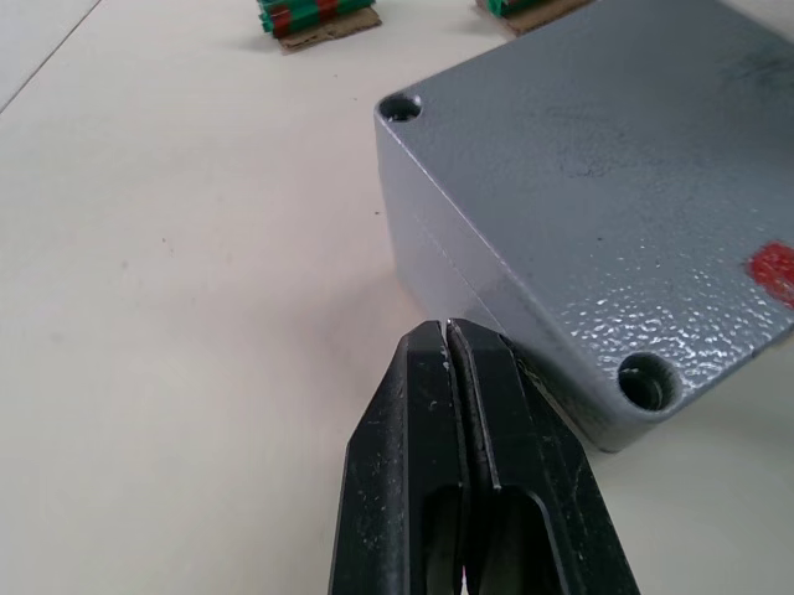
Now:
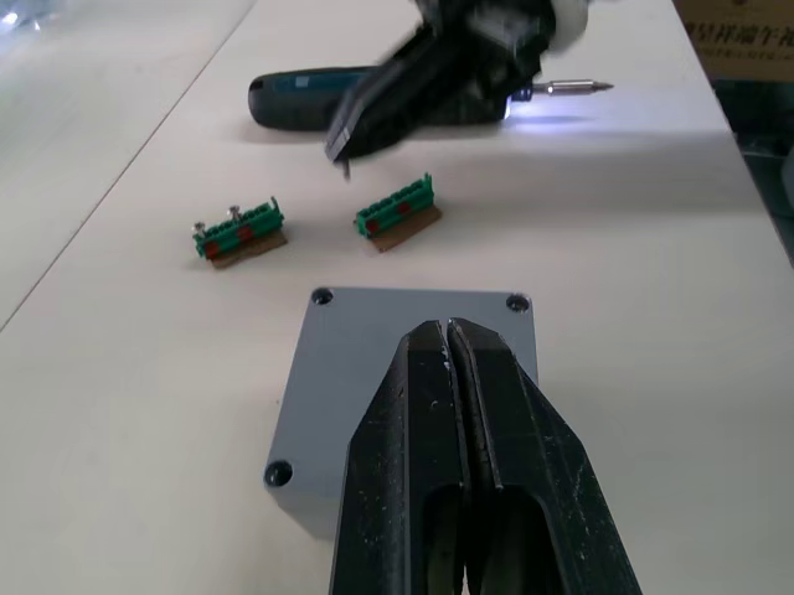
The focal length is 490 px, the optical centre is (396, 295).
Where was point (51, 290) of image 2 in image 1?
[66, 72]
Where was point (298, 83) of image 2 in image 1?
out of view
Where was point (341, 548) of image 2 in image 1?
on the gripper
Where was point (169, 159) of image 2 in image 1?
out of view
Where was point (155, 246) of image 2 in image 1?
[202, 24]
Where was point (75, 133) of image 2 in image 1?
out of view
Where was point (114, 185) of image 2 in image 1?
out of view
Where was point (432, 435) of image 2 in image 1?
on the gripper
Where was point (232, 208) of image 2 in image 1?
out of view
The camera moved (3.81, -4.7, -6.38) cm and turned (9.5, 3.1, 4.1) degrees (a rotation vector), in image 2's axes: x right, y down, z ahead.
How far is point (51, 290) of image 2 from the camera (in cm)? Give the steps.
Match in image 1: (66, 72)
Lens distortion: small
Corrected for the turn = (66, 72) rotated by (-9.5, -3.1, -4.1) degrees = (34, 181)
Disparity in y = 181 - 290 = -109 px
Pixels from centre = 181 - 295 = -114 px
Depth = (focal length * move down - pixels from centre * move ahead) / disparity = (490 * (-4.7) - (-114) * (-6.38)) / (-109) = (-2303 - 727.32) / (-109) = -3030.32 / (-109) = 27.8 cm
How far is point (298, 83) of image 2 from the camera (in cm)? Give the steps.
Match in image 1: out of view, so can't triangulate
Depth by eye ≈ 32.1 cm
